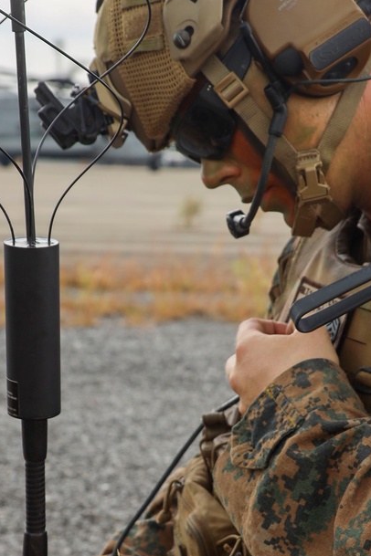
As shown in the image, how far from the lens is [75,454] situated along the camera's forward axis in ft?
23.5

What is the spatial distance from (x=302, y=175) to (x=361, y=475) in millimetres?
629

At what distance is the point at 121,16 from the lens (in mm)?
2197

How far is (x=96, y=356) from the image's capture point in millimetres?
10577

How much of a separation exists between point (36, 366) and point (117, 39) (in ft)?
2.52

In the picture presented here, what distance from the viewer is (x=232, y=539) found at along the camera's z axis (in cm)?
224

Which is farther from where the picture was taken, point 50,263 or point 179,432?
point 179,432

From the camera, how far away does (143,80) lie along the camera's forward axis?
7.12 feet

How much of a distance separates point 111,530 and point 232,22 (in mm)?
4122

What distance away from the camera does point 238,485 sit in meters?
1.88

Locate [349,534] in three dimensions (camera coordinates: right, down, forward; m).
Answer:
(0.26, 0.41, 1.66)

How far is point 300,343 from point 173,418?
20.5ft

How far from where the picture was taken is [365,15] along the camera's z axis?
2061 mm

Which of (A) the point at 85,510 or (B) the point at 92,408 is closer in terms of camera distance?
(A) the point at 85,510

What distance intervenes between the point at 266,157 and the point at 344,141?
6.0 inches

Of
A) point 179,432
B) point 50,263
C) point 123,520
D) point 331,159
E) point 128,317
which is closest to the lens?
point 50,263

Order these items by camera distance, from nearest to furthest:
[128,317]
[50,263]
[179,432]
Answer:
[50,263] → [179,432] → [128,317]

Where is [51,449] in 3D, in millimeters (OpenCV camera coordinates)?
(-900, 1151, 7068)

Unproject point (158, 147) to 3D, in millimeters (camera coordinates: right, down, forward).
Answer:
(-55, -268, 2273)

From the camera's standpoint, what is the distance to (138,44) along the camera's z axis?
2008 mm

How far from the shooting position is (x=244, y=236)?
236 centimetres

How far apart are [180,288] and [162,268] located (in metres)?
2.14

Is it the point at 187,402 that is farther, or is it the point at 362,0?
the point at 187,402
